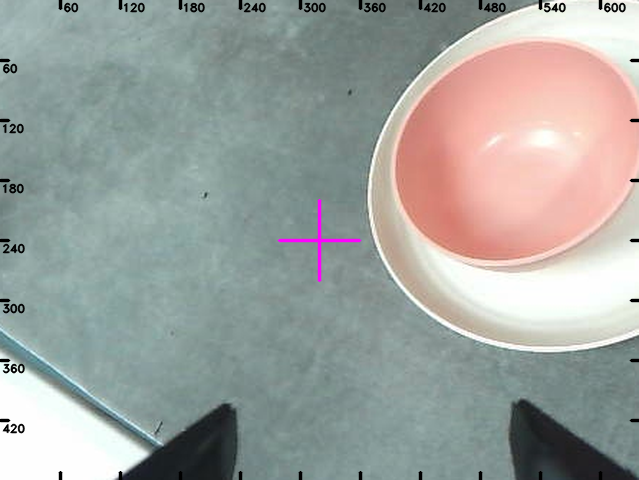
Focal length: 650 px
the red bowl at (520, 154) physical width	0.12 m.
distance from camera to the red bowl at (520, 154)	0.37 m.
